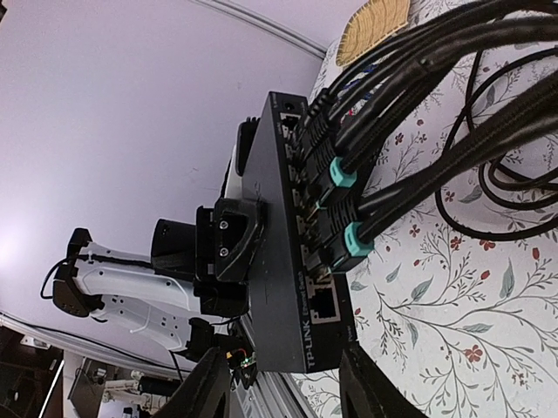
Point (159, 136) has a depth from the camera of 68.1 cm.
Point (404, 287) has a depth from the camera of 28.6 cm.
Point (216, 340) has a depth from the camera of 55.4 cm.
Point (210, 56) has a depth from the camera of 69.0 cm.
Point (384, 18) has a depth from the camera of 46.5 cm.
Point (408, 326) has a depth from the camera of 26.2 cm.
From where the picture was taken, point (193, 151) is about 71.5 cm away.
